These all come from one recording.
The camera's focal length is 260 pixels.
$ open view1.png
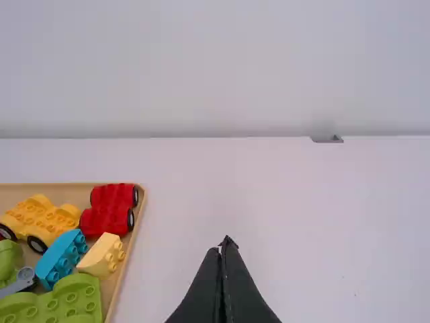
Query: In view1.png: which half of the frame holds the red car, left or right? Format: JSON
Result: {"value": "left"}
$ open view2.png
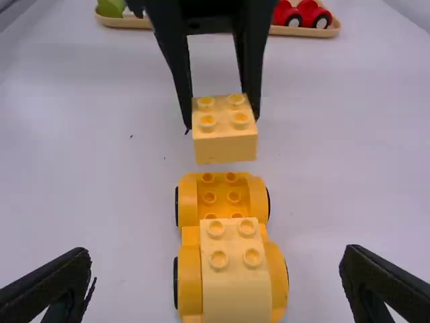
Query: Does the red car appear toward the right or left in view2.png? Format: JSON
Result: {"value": "right"}
